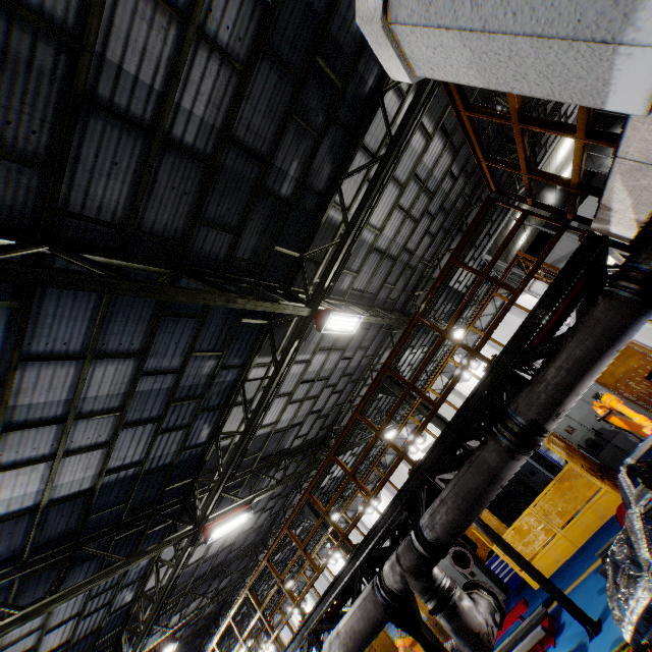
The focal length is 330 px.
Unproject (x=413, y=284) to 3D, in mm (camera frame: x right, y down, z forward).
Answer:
(3722, -1763, 13930)

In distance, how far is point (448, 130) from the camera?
9570mm

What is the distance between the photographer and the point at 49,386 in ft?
18.1

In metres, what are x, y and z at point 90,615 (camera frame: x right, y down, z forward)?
(-7.41, 9.11, 10.24)

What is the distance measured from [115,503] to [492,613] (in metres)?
8.59

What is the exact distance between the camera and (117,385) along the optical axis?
6.45 meters

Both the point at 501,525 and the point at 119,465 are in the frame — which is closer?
the point at 119,465

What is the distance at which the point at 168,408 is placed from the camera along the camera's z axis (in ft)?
25.1

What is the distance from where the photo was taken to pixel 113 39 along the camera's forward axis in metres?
3.83

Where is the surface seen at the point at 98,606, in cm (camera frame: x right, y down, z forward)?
(-728, 897, 1042)

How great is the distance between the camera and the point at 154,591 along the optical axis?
12.7 metres

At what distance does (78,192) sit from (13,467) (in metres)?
5.04

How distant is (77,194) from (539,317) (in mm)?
6333

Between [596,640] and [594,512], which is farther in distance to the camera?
[594,512]

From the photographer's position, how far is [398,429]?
30.9 ft

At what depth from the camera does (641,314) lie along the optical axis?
3.31 metres

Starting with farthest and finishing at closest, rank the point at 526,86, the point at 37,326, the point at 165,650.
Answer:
the point at 165,650, the point at 37,326, the point at 526,86

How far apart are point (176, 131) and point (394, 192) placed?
6264 mm

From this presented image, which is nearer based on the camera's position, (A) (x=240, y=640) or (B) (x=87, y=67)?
(B) (x=87, y=67)

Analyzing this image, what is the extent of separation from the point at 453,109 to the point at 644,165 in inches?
59.3

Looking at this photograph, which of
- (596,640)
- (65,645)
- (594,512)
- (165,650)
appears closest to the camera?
(596,640)

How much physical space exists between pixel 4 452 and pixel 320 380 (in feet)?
28.7

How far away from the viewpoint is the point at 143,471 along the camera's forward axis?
27.1ft
